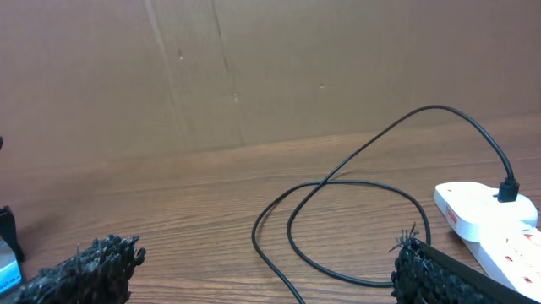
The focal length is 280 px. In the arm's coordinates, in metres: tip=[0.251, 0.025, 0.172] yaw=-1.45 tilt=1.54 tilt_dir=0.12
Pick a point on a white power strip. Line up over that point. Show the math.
White power strip: at (493, 224)
Going straight down, the gripper lands: below the image
Gap right in the image ≈ 0.191 m
Gap up in the image ≈ 0.133 m
Image right, in the arm's axes = (cos(yaw), sin(yaw)) = (cos(-1.45), sin(-1.45)) = (0.121, -0.993)
Image up, in the arm's axes = (-sin(yaw), cos(yaw)) = (0.993, 0.121)
Move = gap right * image right + gap up * image up = 0.191 * (0.121, -0.993) + 0.133 * (0.993, 0.121) = (0.155, -0.174) m
Target = tip + move = (0.251, 0.025) + (0.155, -0.174) = (0.406, -0.149) m
Length of the move = sqrt(0.155^2 + (-0.174)^2) = 0.233 m
Lined up before the move (within 0.02 m)? 0.233 >= 0.02, so no
